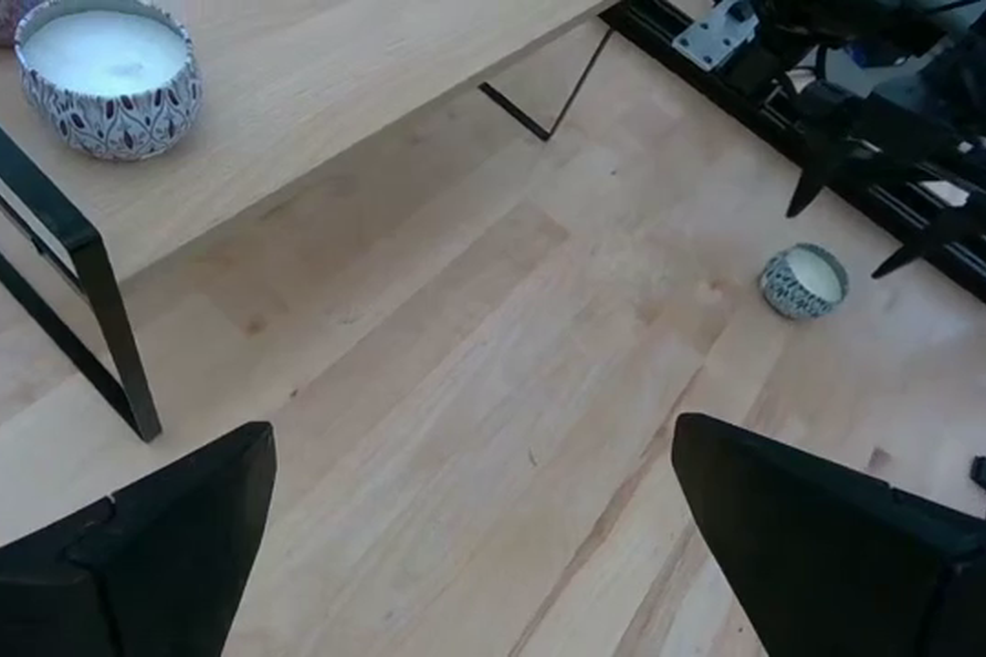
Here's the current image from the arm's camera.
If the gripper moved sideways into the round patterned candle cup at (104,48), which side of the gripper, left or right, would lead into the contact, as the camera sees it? left
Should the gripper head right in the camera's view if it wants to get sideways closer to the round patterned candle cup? no
